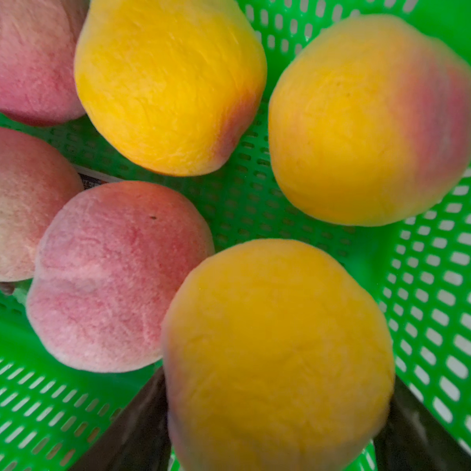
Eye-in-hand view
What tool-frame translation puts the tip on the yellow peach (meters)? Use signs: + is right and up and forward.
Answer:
[0.002, 0.032, -0.015]
